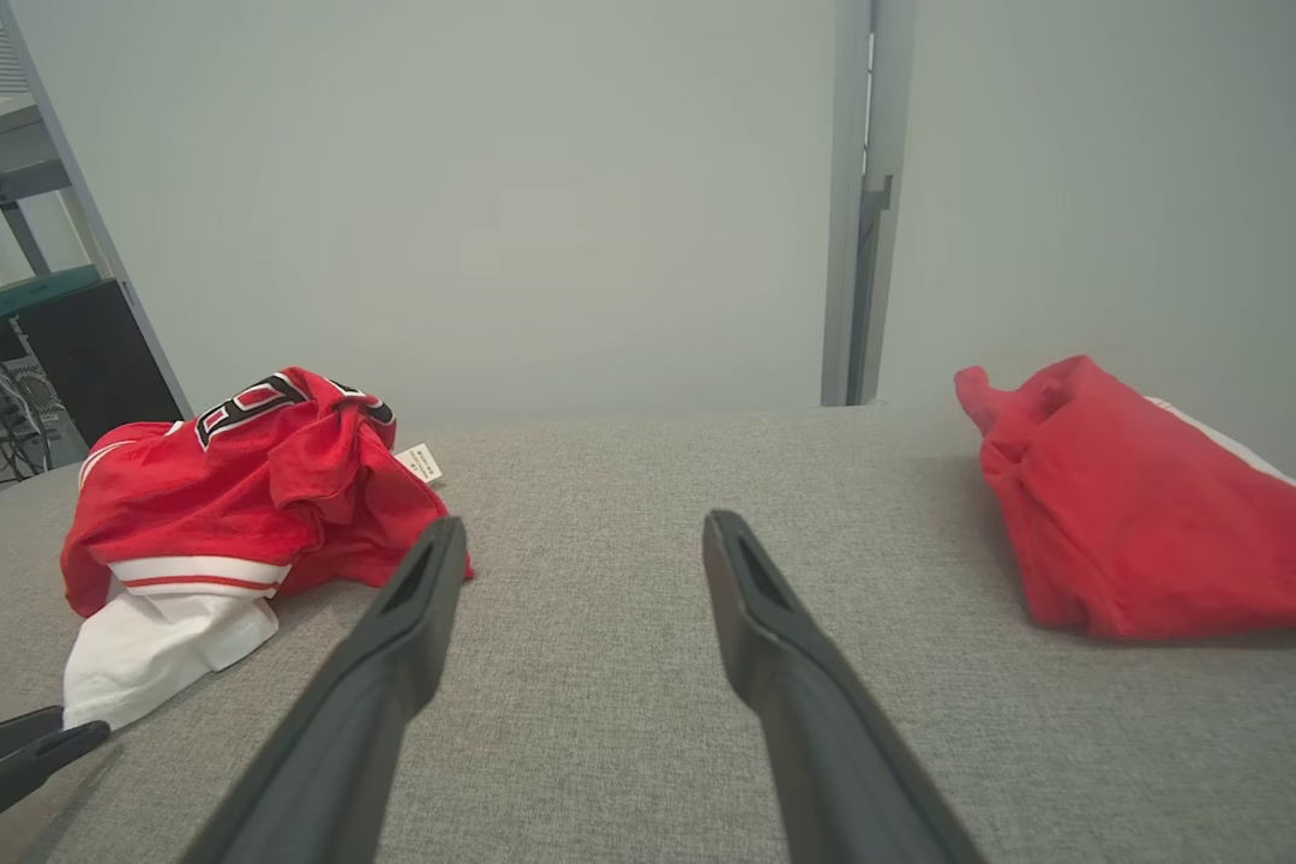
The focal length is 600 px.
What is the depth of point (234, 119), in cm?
70.5
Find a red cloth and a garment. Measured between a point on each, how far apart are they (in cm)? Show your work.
Red cloth: pixel (1177, 544), depth ≈ 22.7 cm
Garment: pixel (255, 502), depth ≈ 28.2 cm
Gap across the image ≈ 39.2 cm
Depth gap = 28.2 - 22.7 = 5.5 cm
Straight-line distance = √(gap across the image² + depth gap²) = √(39.2² + 5.5²) = 39.6 cm
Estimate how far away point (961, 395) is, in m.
0.310
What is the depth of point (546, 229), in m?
0.707
